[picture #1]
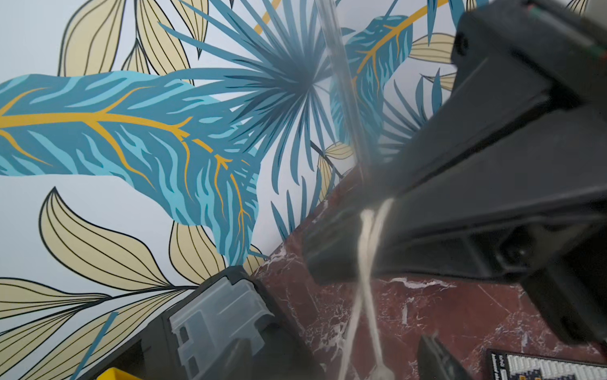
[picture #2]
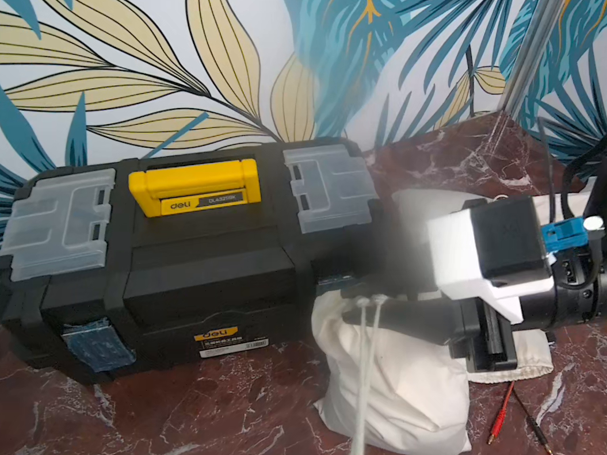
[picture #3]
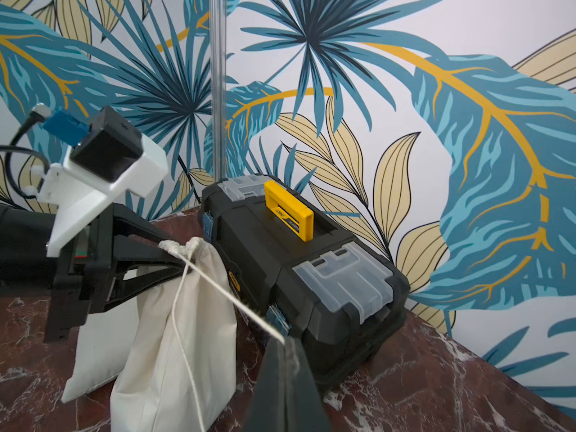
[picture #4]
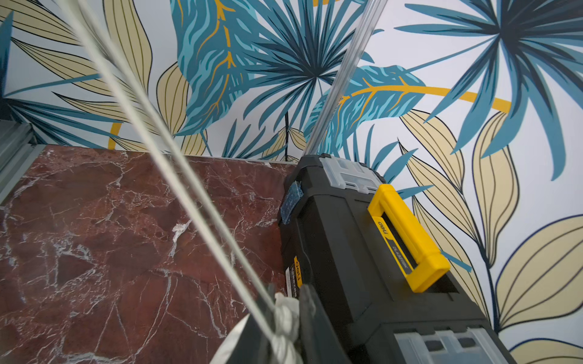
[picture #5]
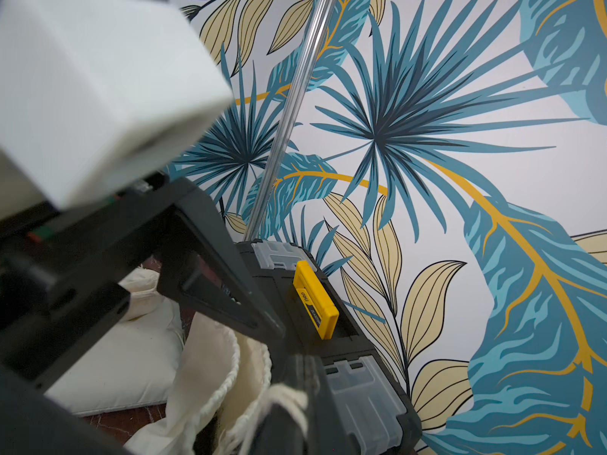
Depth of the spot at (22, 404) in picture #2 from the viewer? Measured from the camera, the spot at (22, 404) in picture #2 is 19.7 in away.
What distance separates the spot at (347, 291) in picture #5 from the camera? The spot at (347, 291) in picture #5 appears at a camera distance of 25.2 in.
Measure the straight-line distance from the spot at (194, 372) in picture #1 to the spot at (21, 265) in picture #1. Measured point to point, the spot at (194, 372) in picture #1 and the spot at (21, 265) in picture #1 are 11.4 in apart.
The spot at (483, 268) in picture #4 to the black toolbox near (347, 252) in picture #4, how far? The spot at (483, 268) in picture #4 and the black toolbox near (347, 252) in picture #4 are 11.7 in apart.
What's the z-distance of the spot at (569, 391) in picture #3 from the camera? The spot at (569, 391) in picture #3 sits 16.7 in from the camera.
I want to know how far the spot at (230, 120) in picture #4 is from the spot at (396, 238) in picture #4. The spot at (230, 120) in picture #4 and the spot at (396, 238) in picture #4 sit about 20.0 in from each other.
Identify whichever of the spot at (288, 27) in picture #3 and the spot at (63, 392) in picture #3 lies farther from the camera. Between the spot at (288, 27) in picture #3 and the spot at (63, 392) in picture #3, the one lying at greater depth is the spot at (288, 27) in picture #3.
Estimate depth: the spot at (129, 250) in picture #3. The spot at (129, 250) in picture #3 lies at roughly 7.4 in from the camera.
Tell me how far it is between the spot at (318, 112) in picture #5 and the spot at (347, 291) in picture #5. From the spot at (318, 112) in picture #5 to the spot at (347, 291) in picture #5 it is 18.1 in.
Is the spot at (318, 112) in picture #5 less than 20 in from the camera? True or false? false
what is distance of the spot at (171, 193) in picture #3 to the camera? The spot at (171, 193) in picture #3 is at a depth of 30.7 in.
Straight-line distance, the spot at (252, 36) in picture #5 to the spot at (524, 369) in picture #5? Measured point to point, the spot at (252, 36) in picture #5 and the spot at (524, 369) in picture #5 are 32.4 in apart.
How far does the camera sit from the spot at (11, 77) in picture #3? The spot at (11, 77) in picture #3 lies at roughly 17.1 in from the camera.
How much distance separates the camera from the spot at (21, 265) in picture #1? The z-distance from the camera to the spot at (21, 265) in picture #1 is 15.8 in.
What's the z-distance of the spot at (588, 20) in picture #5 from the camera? Along the camera's viewing axis, the spot at (588, 20) in picture #5 is 14.2 in out.
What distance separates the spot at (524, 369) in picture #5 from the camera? Relative to the camera, the spot at (524, 369) in picture #5 sits at a depth of 16.0 in.
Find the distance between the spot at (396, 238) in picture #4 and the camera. Measured from the camera, the spot at (396, 238) in picture #4 is 11.6 in away.
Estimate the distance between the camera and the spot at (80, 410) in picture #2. Judging by eye, the spot at (80, 410) in picture #2 is 19.3 in from the camera.
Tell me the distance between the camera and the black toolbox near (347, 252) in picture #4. The black toolbox near (347, 252) in picture #4 lies at roughly 9.9 in from the camera.
